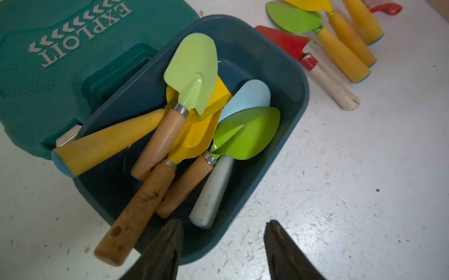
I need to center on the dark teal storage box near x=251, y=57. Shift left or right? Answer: right
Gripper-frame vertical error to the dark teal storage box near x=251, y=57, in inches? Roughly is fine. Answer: up by 3 inches
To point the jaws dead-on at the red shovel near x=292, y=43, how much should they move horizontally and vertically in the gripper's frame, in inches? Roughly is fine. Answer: right by 4 inches, then up by 4 inches
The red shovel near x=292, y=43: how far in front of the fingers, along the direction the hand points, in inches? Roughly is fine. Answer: approx. 9 inches
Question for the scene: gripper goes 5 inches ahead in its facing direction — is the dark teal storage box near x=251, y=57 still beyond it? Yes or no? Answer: yes
